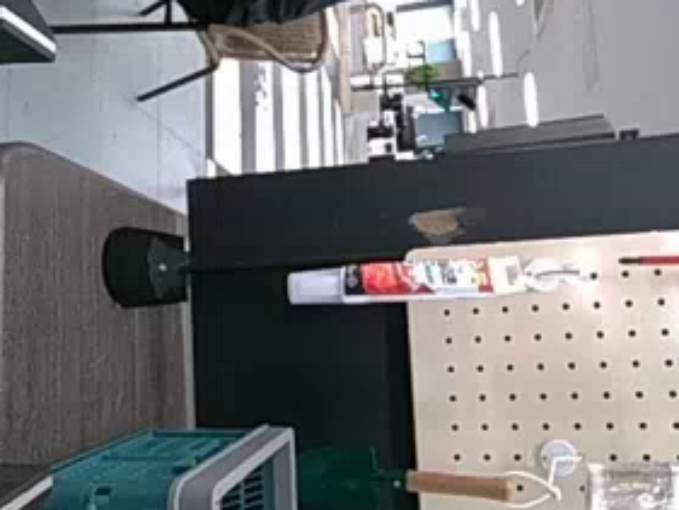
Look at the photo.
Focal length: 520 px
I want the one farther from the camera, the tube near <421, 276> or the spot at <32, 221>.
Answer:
tube near <421, 276>
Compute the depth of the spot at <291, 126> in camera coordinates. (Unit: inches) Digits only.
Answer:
170.2
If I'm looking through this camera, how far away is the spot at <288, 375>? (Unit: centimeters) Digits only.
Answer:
60.1
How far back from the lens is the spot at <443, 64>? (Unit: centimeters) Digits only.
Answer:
597.7
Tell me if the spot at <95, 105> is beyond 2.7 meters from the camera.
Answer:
no
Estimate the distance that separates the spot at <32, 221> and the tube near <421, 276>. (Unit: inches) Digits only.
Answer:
12.6
